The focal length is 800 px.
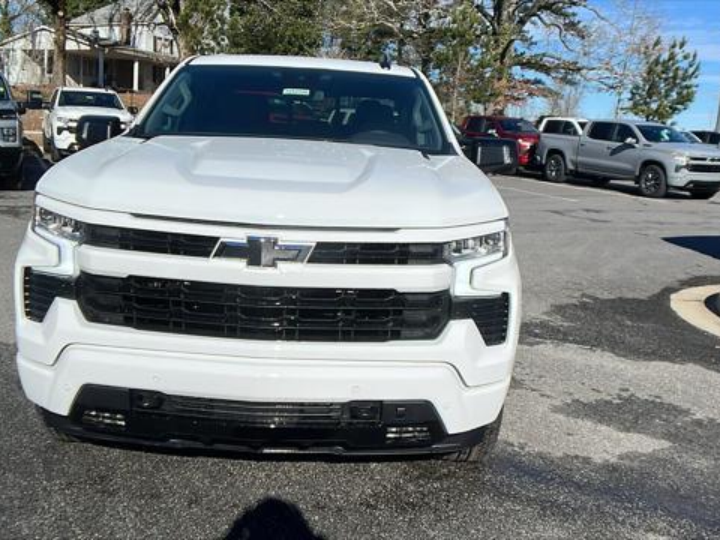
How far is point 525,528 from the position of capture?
3345 millimetres

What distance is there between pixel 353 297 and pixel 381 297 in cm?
11

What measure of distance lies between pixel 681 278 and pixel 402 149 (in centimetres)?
648

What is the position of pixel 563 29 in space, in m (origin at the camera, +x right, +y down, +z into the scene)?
(9.52, -11.30, 37.90)

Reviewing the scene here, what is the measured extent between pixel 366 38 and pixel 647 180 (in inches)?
668

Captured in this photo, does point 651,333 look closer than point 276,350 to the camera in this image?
No

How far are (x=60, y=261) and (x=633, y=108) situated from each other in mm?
36956

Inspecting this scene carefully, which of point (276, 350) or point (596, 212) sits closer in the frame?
point (276, 350)

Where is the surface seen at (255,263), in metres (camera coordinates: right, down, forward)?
(-0.38, -0.02, 2.87)

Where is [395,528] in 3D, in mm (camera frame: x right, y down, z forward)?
(143, 1056, 3262)

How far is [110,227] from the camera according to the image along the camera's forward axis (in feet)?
9.55

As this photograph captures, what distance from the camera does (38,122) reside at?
30918 mm

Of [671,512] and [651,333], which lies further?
[651,333]

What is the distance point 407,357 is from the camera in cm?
297

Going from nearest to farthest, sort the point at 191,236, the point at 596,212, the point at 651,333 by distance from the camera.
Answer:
the point at 191,236, the point at 651,333, the point at 596,212

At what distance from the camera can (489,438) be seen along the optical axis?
11.6 feet

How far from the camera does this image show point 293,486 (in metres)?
3.53

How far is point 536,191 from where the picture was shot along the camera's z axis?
2025 centimetres

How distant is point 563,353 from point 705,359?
114 cm

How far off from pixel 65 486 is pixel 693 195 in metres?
21.0

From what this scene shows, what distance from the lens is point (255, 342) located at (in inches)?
115

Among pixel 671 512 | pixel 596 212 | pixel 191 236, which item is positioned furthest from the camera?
pixel 596 212

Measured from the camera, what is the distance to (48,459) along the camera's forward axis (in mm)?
3614
